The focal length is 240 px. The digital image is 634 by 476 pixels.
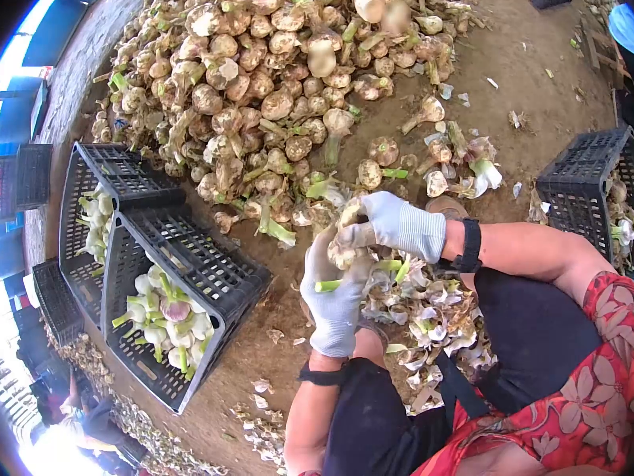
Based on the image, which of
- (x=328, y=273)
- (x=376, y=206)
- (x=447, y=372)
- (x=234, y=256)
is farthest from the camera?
(x=234, y=256)

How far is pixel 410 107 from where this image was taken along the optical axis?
42.5 centimetres

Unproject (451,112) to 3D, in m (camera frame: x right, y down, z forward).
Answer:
(0.281, -0.265, 0.410)

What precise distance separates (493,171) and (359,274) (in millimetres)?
365

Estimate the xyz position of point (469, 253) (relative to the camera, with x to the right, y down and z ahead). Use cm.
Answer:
(17.1, 1.8, 23.6)

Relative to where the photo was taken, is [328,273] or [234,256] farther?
[234,256]

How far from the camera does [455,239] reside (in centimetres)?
23.6

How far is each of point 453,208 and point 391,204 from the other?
0.239m

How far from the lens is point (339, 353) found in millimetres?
279

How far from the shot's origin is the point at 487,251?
0.223 metres

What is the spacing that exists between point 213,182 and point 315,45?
12.25 inches

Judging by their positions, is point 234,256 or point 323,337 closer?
point 323,337

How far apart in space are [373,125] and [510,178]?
0.335 m

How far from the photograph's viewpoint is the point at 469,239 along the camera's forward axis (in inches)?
9.13

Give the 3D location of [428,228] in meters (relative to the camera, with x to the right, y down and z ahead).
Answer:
(0.121, -0.010, 0.244)

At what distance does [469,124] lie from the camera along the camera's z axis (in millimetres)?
405

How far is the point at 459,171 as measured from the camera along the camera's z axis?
1.412 feet

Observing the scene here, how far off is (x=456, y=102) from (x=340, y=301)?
0.474 m

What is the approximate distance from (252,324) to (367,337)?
0.293 metres

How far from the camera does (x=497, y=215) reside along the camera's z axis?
1.430 ft

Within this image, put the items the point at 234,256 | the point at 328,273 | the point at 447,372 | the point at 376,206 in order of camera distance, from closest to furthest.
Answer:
the point at 376,206, the point at 328,273, the point at 447,372, the point at 234,256

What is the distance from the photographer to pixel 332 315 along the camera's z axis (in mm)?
276

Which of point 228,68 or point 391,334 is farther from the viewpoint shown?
point 391,334
